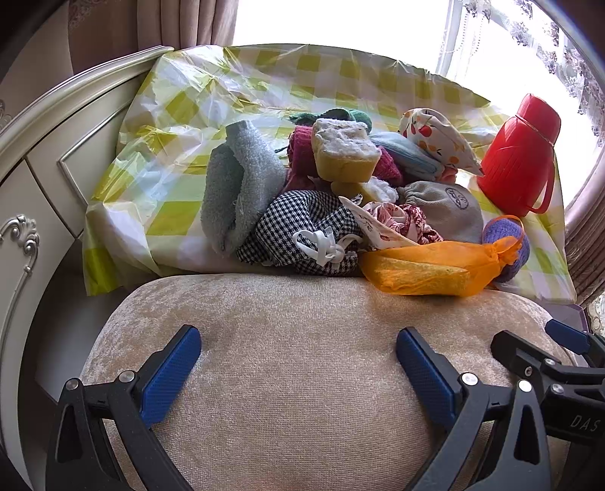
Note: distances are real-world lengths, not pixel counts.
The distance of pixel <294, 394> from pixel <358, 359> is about 3.5 centimeters.
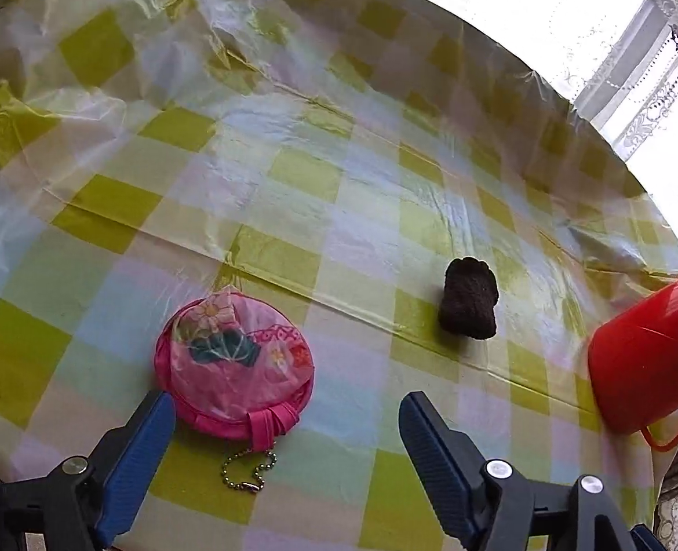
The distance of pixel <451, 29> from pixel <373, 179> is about 32.3 centimeters.
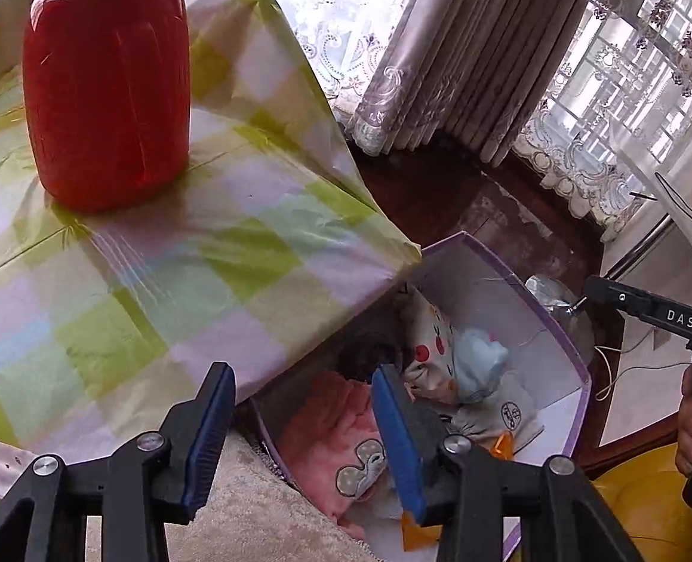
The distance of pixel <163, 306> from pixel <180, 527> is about 13.7 centimeters.
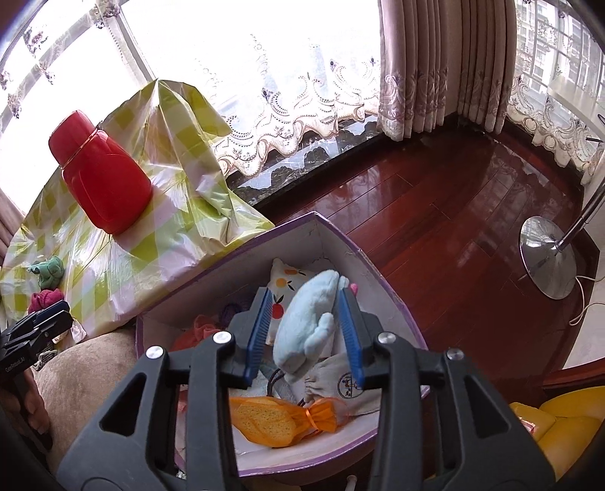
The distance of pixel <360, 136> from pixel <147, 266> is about 118.0 centimeters.
